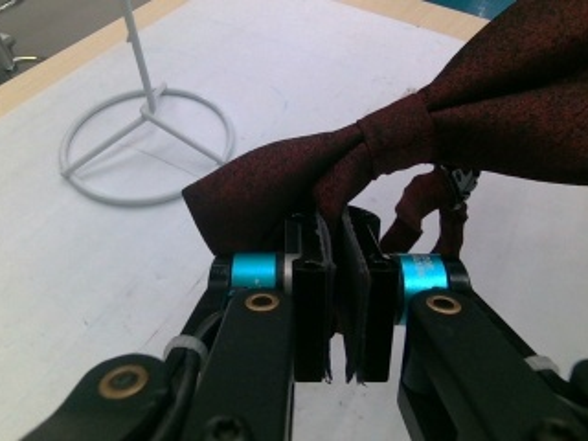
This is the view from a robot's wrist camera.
| range delta the spot at [19, 388] minus the spot at [329, 201] | 12.0 centimetres. |
| estimated 3D distance, the spot at [147, 116] to the spot at [254, 43] | 17.6 centimetres. |
| the spot at [368, 271] depth value | 7.8 centimetres. |
